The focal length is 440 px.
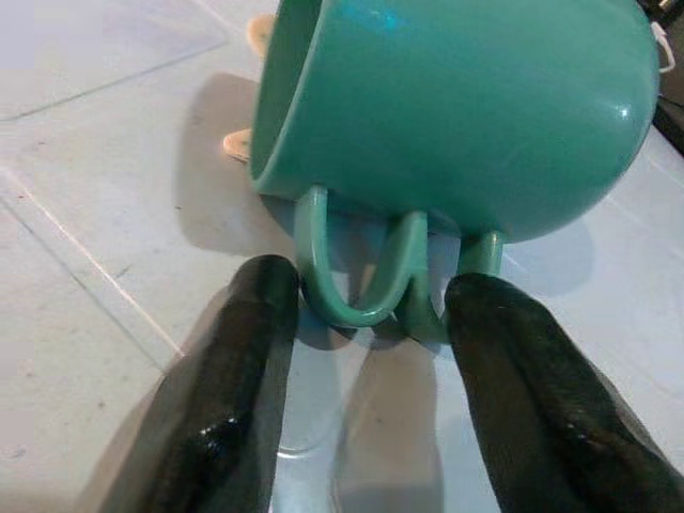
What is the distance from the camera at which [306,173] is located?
99 millimetres

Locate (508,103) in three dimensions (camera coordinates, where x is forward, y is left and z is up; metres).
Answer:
(0.085, -0.033, 0.031)

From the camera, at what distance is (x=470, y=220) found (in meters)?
0.106

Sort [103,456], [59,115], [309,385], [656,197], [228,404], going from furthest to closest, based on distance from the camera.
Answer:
[656,197], [59,115], [309,385], [103,456], [228,404]

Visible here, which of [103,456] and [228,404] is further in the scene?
[103,456]

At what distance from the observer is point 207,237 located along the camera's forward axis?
0.115 m

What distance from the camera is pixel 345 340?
0.109m

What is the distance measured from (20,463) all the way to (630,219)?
26.6 centimetres

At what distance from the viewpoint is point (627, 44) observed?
9.6 centimetres

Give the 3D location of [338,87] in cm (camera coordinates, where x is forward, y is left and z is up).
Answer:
(7.9, 0.1, 3.1)

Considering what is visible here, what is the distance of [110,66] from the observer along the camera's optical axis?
142mm

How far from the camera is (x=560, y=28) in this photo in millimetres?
89

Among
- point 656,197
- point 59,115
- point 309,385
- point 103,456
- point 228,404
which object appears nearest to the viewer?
point 228,404

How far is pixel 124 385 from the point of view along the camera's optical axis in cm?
8.7

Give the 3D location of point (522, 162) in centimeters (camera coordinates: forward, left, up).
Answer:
(9.2, -3.9, 2.0)

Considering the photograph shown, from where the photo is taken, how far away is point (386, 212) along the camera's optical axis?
0.367ft

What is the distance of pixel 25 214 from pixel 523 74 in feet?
0.379

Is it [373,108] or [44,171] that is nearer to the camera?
[373,108]

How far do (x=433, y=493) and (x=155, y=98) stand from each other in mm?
142

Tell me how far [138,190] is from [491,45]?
9.4 cm

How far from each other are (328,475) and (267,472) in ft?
0.085

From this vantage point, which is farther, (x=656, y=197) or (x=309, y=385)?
(x=656, y=197)

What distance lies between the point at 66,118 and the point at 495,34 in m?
0.117
